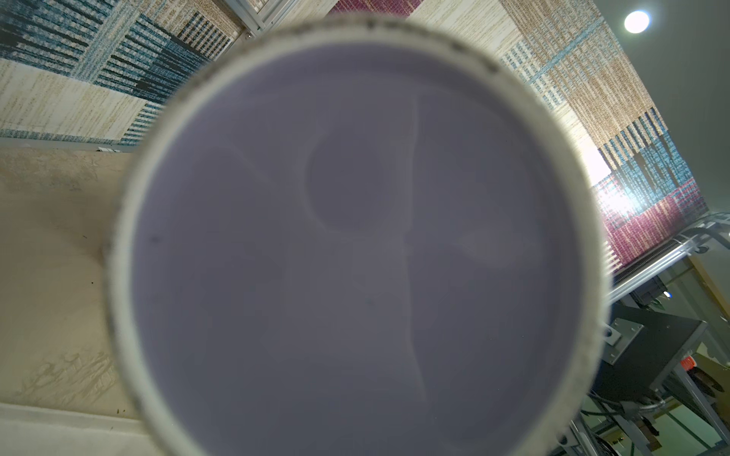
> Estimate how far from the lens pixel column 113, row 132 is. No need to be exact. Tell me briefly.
It's roughly 54 centimetres from the lens.
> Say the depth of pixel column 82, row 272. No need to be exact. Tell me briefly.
That's 34 centimetres.
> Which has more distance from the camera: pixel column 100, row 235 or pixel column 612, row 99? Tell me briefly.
It's pixel column 612, row 99.
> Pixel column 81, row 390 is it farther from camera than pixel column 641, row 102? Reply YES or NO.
NO
